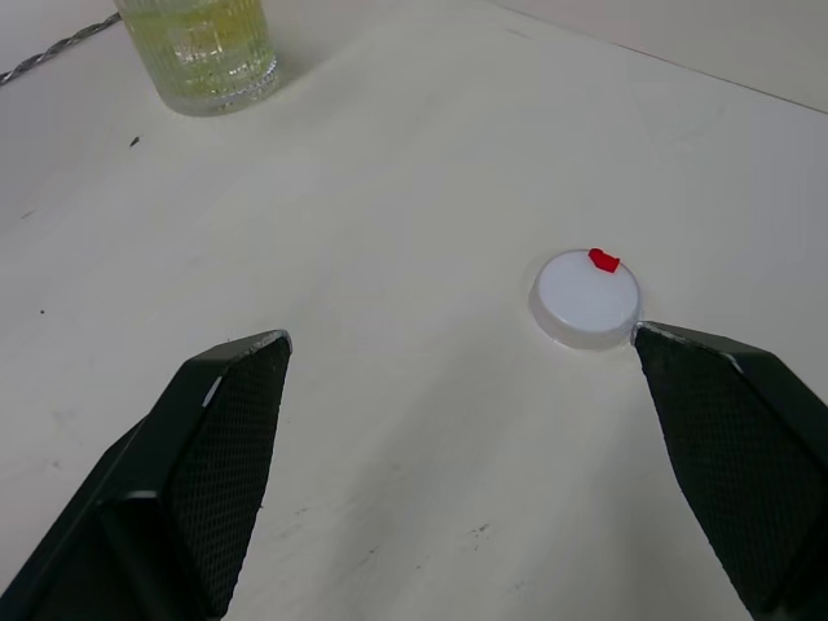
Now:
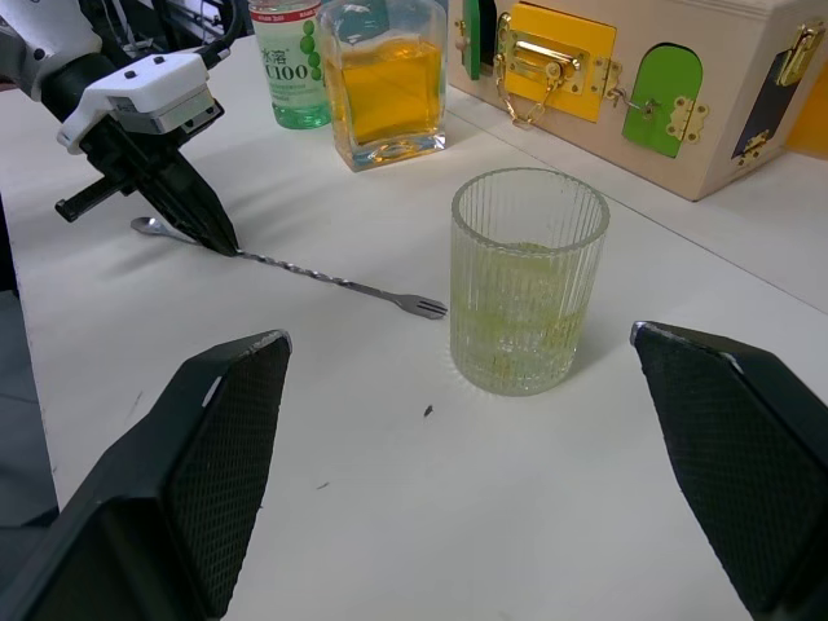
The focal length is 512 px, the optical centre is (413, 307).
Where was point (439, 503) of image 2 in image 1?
[138, 201]
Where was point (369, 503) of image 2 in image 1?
[69, 215]
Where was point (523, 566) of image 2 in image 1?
[213, 225]
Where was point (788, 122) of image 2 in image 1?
out of view
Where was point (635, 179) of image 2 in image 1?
out of view
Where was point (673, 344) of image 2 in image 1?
on the gripper
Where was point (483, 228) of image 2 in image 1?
out of view
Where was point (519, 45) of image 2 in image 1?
out of view
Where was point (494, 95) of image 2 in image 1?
out of view
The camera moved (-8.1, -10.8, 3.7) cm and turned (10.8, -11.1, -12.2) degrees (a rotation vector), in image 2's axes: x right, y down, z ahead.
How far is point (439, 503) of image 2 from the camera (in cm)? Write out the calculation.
In image 1: (138, 201)
Lens distortion: small
Without the rotation = (138, 201) rotated by (-10.8, 11.1, 12.2) degrees = (276, 263)
Disparity in y = 263 - 503 = -240 px
Pixels from centre = 263 - 307 = -44 px
Depth = (focal length · move down - pixels from centre · move ahead) / disparity = (512 · (-10.8) - (-44) · 3.7) / (-240) = (-5529.6 - (-162.8)) / (-240) = -5366.8 / (-240) = 22.4 cm
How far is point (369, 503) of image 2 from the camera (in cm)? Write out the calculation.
In image 1: (69, 215)
Lens distortion: small
Without the rotation = (69, 215) rotated by (-10.8, 11.1, 12.2) degrees = (217, 264)
Disparity in y = 264 - 503 = -239 px
Pixels from centre = 264 - 307 = -43 px
Depth = (focal length · move down - pixels from centre · move ahead) / disparity = (512 · (-10.8) - (-43) · 3.7) / (-239) = (-5529.6 - (-159.1)) / (-239) = -5370.5 / (-239) = 22.5 cm
